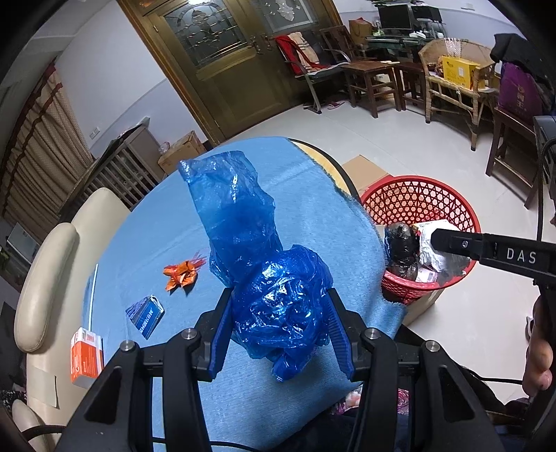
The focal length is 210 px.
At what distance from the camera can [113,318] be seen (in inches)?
15.27

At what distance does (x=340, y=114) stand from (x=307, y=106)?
546mm

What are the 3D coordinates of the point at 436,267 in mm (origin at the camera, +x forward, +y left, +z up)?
(147, -138, -25)

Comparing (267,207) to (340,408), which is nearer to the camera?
(267,207)

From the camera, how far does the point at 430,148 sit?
1.153m

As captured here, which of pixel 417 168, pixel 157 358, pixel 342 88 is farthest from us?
pixel 342 88

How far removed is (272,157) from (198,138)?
233.7 cm

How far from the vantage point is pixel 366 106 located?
180.5 cm

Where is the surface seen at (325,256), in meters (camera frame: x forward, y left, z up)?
(0.282, -0.065, -0.025)

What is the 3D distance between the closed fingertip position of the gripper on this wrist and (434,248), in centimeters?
13.7

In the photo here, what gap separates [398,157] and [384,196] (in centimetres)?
113.0

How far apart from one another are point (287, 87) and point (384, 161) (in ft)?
5.861

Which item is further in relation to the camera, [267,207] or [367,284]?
[367,284]

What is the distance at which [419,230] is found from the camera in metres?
0.328

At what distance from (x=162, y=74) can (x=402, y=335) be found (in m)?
2.826

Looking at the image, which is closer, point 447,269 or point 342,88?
point 447,269

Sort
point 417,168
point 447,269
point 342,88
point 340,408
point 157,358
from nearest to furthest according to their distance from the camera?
point 157,358, point 447,269, point 340,408, point 417,168, point 342,88

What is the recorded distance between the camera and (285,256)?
0.111 metres

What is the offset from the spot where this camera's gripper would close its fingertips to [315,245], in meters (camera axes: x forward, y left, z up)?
(0.167, -0.054, 0.024)

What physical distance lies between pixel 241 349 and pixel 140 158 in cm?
216.8

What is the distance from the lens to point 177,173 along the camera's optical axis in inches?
28.59

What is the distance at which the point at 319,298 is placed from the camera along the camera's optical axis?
10.5cm

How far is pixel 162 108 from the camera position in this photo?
1.919 metres

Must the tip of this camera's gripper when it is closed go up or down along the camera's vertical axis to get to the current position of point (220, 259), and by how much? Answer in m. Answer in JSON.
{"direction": "up", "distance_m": 0.024}

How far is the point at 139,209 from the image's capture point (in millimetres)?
699

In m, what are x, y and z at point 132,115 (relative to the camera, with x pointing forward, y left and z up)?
(1.819, 1.740, 1.467)

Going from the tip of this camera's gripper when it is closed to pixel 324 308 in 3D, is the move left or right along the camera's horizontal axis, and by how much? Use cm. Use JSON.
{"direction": "right", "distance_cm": 2.4}
